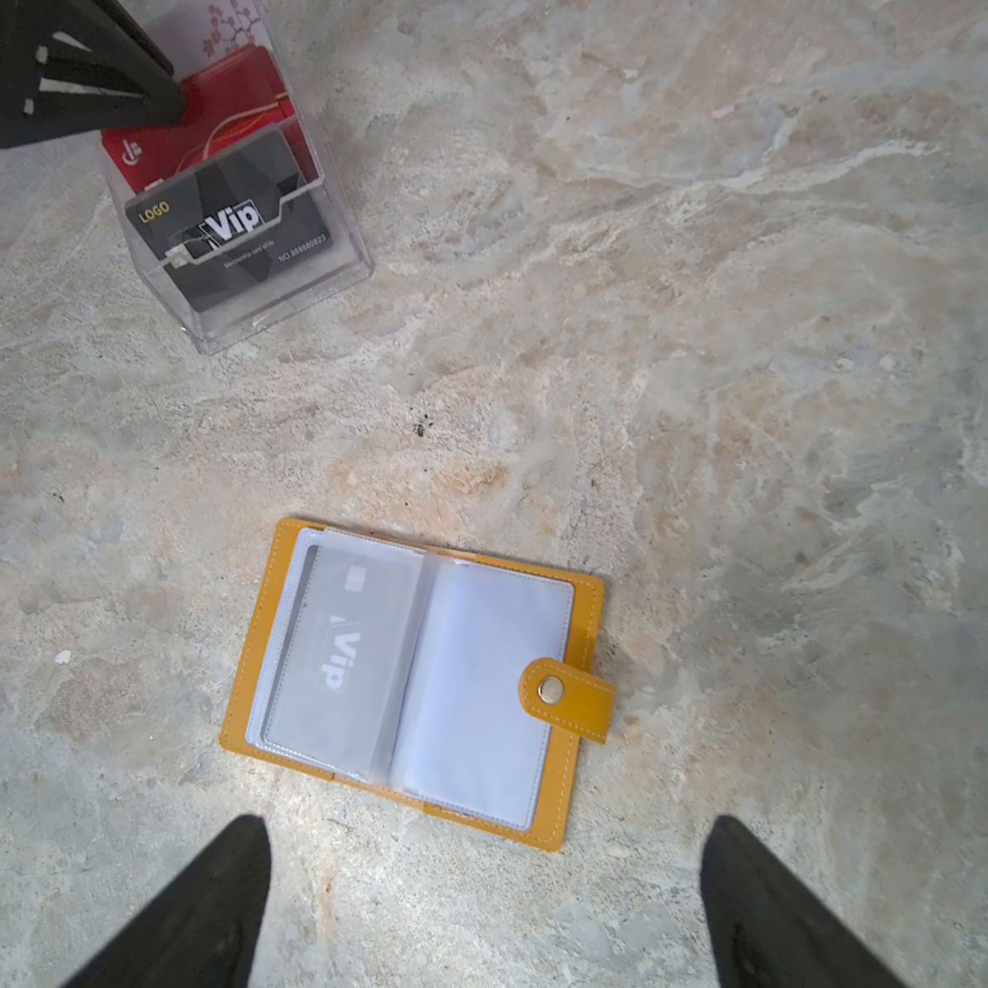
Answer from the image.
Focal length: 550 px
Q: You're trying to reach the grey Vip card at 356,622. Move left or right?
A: left
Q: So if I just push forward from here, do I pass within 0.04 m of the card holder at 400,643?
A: nope
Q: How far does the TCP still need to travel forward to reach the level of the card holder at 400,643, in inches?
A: 5.4 in
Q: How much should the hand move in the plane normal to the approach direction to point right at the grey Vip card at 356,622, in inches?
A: left 2.0 in / down 2.3 in
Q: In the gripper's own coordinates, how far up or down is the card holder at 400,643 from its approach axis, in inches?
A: down 2.5 in
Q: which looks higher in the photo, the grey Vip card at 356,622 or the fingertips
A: the grey Vip card at 356,622
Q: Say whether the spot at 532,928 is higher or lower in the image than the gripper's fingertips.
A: lower
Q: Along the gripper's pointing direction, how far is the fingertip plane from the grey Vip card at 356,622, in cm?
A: 14.6 cm
